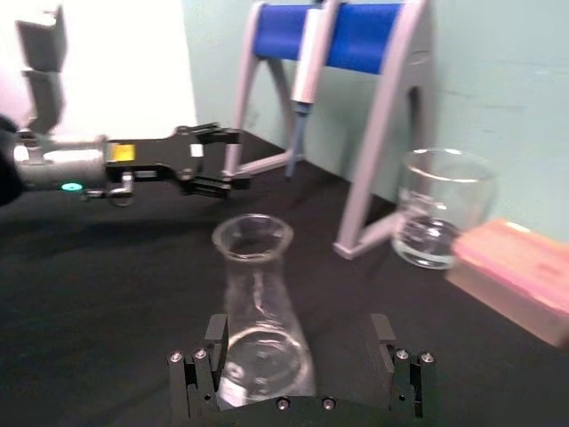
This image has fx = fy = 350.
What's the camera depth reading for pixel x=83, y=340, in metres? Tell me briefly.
That's 0.322 metres.

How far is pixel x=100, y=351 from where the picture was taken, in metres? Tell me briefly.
That's 0.311 metres.

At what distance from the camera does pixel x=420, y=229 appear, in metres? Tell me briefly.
The depth is 0.385 metres.

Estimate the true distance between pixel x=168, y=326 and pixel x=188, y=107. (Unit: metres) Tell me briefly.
Looks like 0.873 metres.

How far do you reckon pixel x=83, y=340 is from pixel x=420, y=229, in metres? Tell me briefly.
They're about 0.358 metres apart.

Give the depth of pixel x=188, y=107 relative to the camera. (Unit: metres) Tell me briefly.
Maybe 1.071 metres.

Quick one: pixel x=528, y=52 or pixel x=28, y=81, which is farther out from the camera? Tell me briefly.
It would be pixel x=528, y=52.

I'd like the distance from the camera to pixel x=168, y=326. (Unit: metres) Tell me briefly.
Maybe 0.335 metres.

